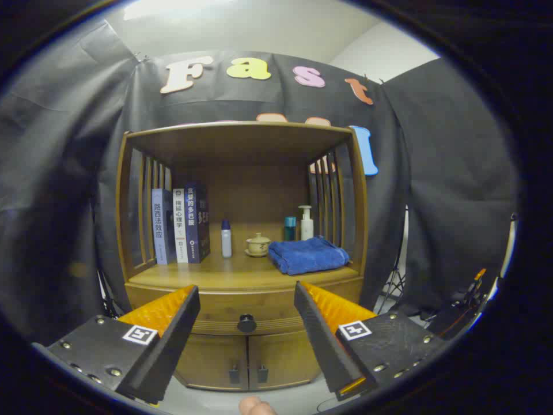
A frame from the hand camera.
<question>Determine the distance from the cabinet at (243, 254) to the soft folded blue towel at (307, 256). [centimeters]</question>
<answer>28.3 cm</answer>
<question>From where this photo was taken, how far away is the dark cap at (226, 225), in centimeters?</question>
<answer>59.1 cm</answer>
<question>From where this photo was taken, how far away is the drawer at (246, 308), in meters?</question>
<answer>0.322 m</answer>
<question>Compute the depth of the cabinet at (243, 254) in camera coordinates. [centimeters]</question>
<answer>62.8 cm</answer>
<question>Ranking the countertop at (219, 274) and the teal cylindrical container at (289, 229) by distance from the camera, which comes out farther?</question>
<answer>the teal cylindrical container</answer>
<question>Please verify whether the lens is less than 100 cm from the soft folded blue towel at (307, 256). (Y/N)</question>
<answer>Y</answer>
